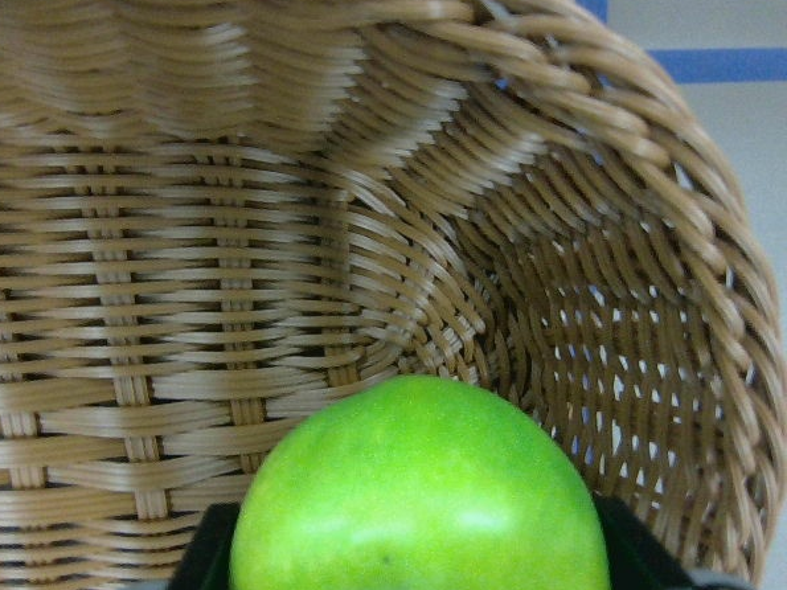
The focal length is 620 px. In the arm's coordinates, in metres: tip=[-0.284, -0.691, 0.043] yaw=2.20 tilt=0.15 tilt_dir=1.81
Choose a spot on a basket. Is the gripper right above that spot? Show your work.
Basket: at (238, 201)
Where the gripper would land: (389, 464)
Gap right in the picture: about -0.042 m
Gap up in the picture: about 0.082 m
Picture right, in the arm's axes = (cos(yaw), sin(yaw)) = (cos(2.20), sin(2.20)) = (-0.589, 0.808)
Picture up, in the arm's axes = (-sin(yaw), cos(yaw)) = (-0.808, -0.589)
Move = gap right * picture right + gap up * picture up = -0.042 * (-0.589, 0.808) + 0.082 * (-0.808, -0.589) = (-0.042, -0.082) m
Target = tip + move = (-0.284, -0.691) + (-0.042, -0.082) = (-0.326, -0.773) m
Length of the move = sqrt((-0.042)^2 + (-0.082)^2) = 0.092 m
Lined up (within 0.02 m)? 0.092 >= 0.02, so no
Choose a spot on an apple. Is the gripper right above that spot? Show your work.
Apple: at (421, 496)
Where the gripper would land: (389, 464)
Gap right in the picture: about -0.006 m (as if seen from straight overhead; perspective puts the point's pixel right of the landing spot)
Gap up in the picture: about 0.026 m (as if seen from straight overhead; perspective puts the point's pixel below the landing spot)
Picture right, in the arm's axes = (cos(yaw), sin(yaw)) = (cos(2.20), sin(2.20)) = (-0.589, 0.808)
Picture up, in the arm's axes = (-sin(yaw), cos(yaw)) = (-0.808, -0.589)
Move = gap right * picture right + gap up * picture up = -0.006 * (-0.589, 0.808) + 0.026 * (-0.808, -0.589) = (-0.017, -0.020) m
Target = tip + move = (-0.284, -0.691) + (-0.017, -0.020) = (-0.301, -0.711) m
Length of the move = sqrt((-0.017)^2 + (-0.020)^2) = 0.026 m
Lined up (within 0.02 m)? 0.026 >= 0.02, so no
